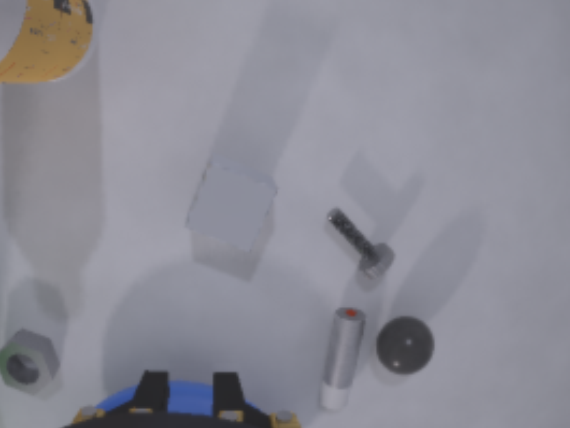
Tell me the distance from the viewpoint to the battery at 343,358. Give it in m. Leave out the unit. 0.316
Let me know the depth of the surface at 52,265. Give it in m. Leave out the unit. 0.297
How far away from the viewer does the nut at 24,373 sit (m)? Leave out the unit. 0.306
